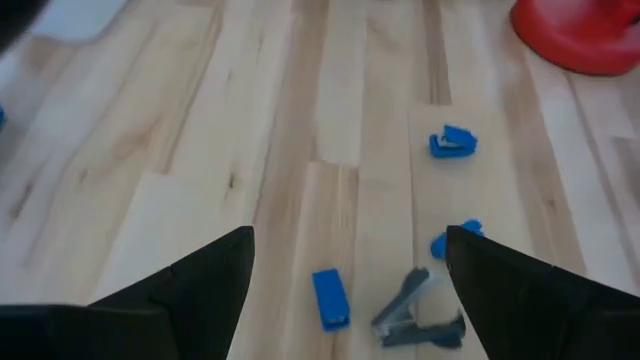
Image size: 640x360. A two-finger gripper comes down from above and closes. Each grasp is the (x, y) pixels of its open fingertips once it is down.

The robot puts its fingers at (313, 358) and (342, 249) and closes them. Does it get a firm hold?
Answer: Yes

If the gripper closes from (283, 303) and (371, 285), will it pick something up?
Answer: Yes

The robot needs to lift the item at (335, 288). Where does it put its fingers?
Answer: [[300, 307], [358, 293]]

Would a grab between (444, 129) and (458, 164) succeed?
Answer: Yes

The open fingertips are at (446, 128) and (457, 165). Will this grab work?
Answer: Yes

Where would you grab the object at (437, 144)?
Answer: [[431, 125], [474, 167]]

